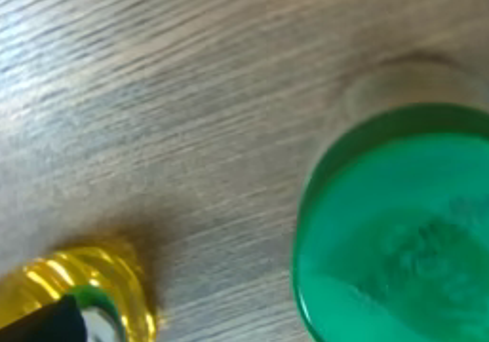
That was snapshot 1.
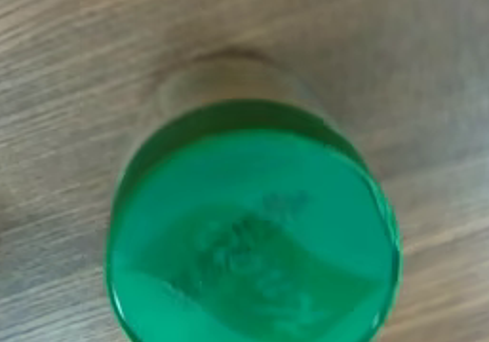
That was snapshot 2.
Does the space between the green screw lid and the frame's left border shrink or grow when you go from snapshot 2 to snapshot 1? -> Grow.
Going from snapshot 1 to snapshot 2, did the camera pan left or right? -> Right.
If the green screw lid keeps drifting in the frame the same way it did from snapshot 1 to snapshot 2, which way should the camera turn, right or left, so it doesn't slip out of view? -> Left.
